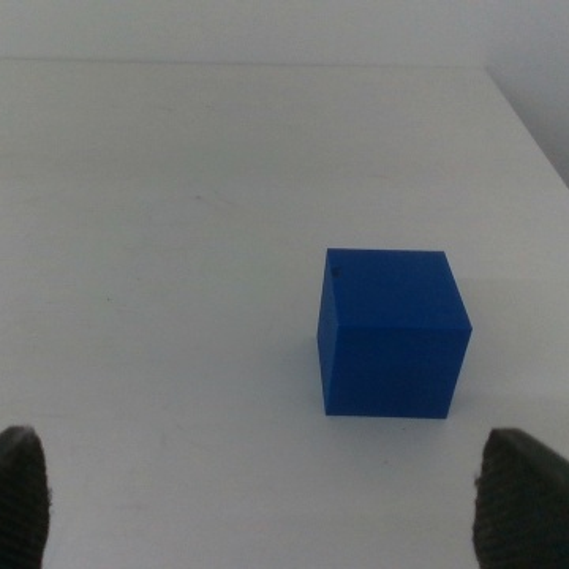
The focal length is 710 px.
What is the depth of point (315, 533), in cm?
26.3
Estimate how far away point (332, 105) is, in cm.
55.1
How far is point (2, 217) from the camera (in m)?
0.416
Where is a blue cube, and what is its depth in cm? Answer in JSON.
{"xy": [394, 331], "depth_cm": 27.2}
